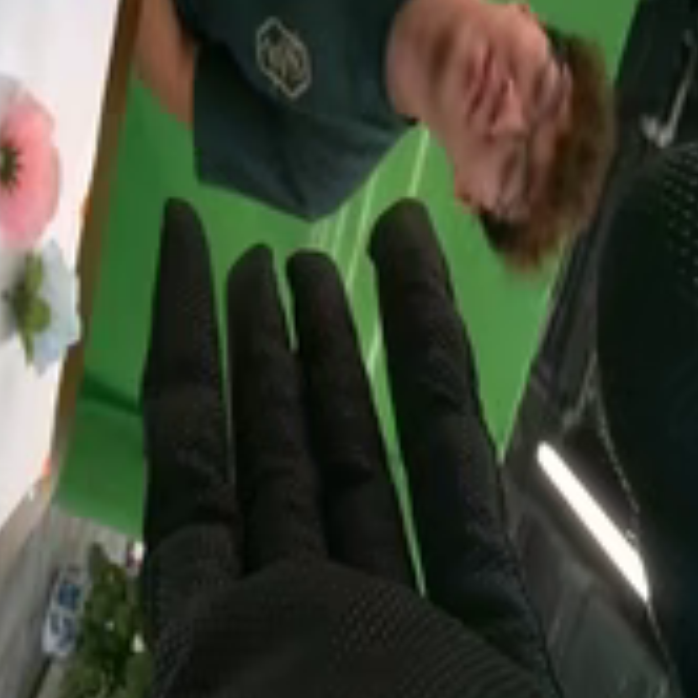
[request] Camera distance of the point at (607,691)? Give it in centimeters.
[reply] approximately 216.5 centimeters
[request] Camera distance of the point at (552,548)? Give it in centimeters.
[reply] approximately 255.0 centimeters
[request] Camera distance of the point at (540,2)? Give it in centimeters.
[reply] approximately 139.2 centimeters
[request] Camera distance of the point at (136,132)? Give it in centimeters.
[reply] approximately 130.1 centimeters
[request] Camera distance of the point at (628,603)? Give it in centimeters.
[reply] approximately 216.4 centimeters
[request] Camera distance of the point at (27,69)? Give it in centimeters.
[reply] approximately 26.1 centimeters
